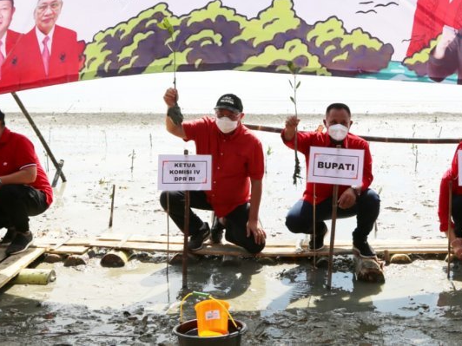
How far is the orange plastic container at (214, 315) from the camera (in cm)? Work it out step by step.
Endpoints: (212, 297), (212, 336)
Physical size ≈ 20.7 cm
Size in the image = 336 − 297 = 39 px
Focal length ≈ 630 px
Distance = focal length × physical size ÷ size in the image = 630 × 20.7 ÷ 39 = 334.4 cm
